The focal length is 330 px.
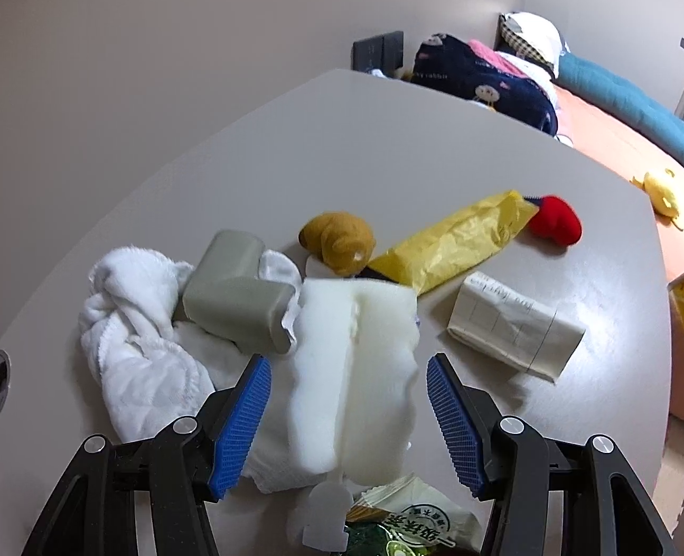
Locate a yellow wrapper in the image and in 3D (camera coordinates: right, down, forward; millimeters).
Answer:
(460,242), at (75, -23, 197)

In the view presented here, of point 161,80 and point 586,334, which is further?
point 161,80

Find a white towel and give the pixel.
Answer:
(137, 342)

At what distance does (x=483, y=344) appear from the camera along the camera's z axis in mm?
166

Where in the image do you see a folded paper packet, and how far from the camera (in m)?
(513,321), 0.157 m

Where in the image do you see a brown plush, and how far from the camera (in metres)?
(339, 237), 0.186 metres

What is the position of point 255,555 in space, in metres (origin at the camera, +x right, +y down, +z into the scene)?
(-0.043, 0.131, 0.109)

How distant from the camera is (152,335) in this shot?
0.14m

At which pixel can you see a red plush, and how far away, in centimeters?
(554, 226), 20.8 centimeters

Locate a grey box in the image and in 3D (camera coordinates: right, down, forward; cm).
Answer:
(239, 289), at (-5.1, 0.6, 15.7)

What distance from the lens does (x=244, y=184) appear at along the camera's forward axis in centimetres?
26.2

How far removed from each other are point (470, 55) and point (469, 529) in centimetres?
70.0

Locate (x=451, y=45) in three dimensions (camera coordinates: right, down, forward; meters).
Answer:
(0.208, -0.457, 0.492)

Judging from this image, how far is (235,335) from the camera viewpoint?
0.498 feet

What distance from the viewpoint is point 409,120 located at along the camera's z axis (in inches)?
12.98

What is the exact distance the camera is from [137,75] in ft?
0.68

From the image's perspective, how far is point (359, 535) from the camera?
3.68 inches

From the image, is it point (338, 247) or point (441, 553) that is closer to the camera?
point (441, 553)

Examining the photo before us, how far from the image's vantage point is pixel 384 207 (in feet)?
0.79

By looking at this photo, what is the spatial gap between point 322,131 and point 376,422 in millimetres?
291

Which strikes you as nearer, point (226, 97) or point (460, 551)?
point (460, 551)

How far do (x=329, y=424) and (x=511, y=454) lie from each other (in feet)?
0.20

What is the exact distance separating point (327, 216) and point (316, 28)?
348 millimetres
